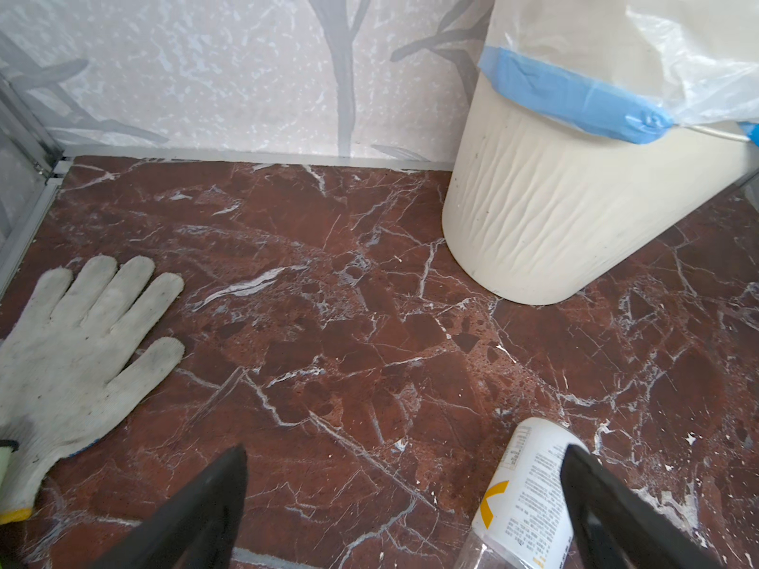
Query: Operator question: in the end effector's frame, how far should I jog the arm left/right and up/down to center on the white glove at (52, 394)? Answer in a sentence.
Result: To center the white glove at (52, 394) on the tool axis, the gripper moves 293 millimeters left and 111 millimeters down.
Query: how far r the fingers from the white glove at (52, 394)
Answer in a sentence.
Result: The white glove at (52, 394) is located 345 millimeters from the end effector's fingertips.
